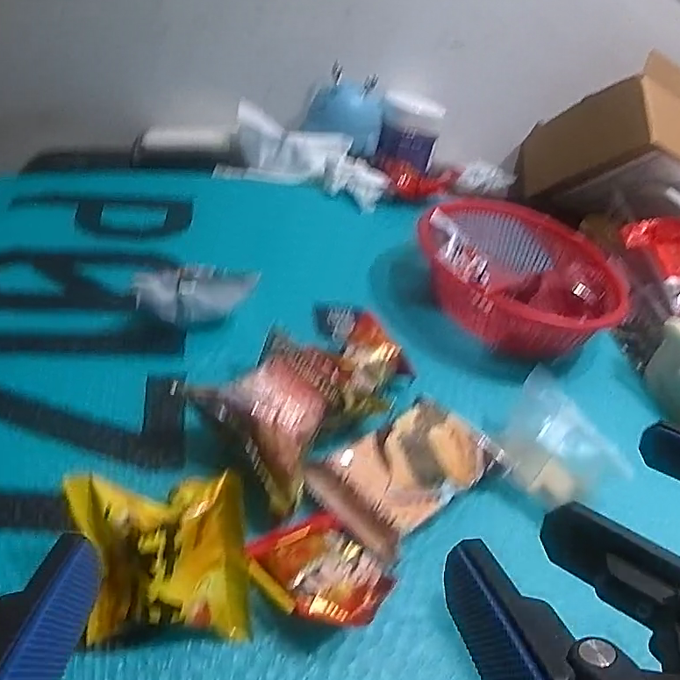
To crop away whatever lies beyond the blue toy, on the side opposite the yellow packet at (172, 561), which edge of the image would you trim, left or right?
Right.
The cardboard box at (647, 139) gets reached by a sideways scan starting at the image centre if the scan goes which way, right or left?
Right.
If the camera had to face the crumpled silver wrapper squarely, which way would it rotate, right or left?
Left.
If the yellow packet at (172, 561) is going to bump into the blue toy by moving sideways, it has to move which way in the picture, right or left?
Right.
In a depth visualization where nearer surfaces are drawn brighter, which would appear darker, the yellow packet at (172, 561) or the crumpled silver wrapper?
The crumpled silver wrapper.
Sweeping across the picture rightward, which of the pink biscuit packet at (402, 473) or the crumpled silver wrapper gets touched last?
The pink biscuit packet.
